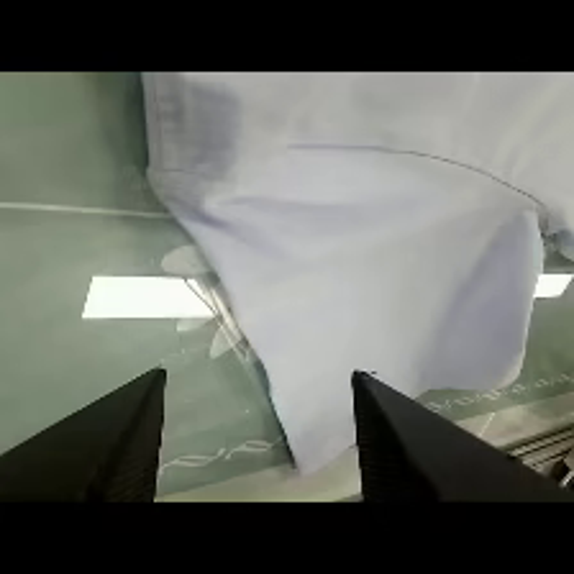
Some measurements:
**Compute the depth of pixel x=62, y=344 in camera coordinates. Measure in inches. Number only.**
8.0

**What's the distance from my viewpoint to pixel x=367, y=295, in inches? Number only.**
11.2

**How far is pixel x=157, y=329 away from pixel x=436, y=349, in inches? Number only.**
7.4

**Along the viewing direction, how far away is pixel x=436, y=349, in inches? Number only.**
13.8

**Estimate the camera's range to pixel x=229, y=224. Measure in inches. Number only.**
8.4

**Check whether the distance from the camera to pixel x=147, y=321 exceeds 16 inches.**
no

